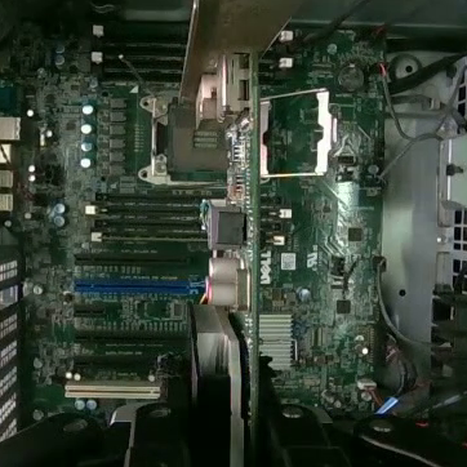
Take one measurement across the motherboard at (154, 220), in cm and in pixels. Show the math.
Real size ≈ 29.5 cm
Edges: (4, 223), (380, 216)
Size in pixels = √((380 - 4)² + (223 - 216)²) = 376 px
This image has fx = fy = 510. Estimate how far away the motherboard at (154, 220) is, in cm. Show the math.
Distance = focal length × real size / size in pixels = 510 × 29.5 / 376 = 40.0 cm
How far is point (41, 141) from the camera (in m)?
0.40
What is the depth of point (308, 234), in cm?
40.5
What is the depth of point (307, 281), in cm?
40.5
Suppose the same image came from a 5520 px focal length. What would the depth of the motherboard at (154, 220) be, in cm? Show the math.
Distance = focal length × real size / size in pixels = 5520 × 29.5 / 376 = 433.1 cm
